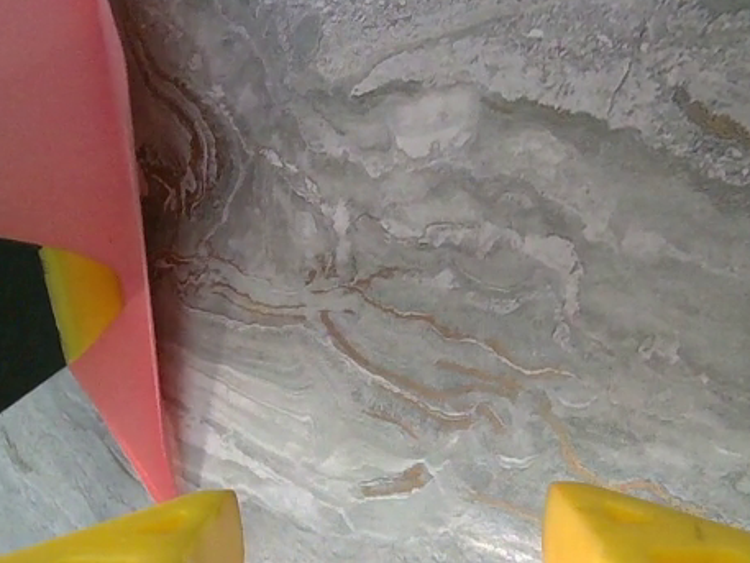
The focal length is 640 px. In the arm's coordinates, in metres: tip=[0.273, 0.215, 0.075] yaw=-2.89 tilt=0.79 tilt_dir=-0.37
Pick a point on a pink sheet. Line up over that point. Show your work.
Pink sheet: pixel (40, 160)
Spot straight below the gripper: (563, 431)
Gap right in the picture ≈ -0.178 m
Gap up in the picture ≈ 0.077 m
Picture right, in the arm's axes = (cos(yaw), sin(yaw)) = (cos(-2.89), sin(-2.89)) = (-0.969, -0.249)
Picture up, in the arm's axes = (-sin(yaw), cos(yaw)) = (0.249, -0.969)
Move = gap right * picture right + gap up * picture up = -0.178 * (-0.969, -0.249) + 0.077 * (0.249, -0.969) = (0.192, -0.030) m
Goal = tip + move = (0.273, 0.215) + (0.192, -0.030) = (0.465, 0.185) m
Length of the move = sqrt(0.192^2 + (-0.030)^2) = 0.194 m
Lined up to begin with (within 0.02 m)? 0.194 >= 0.02, so no
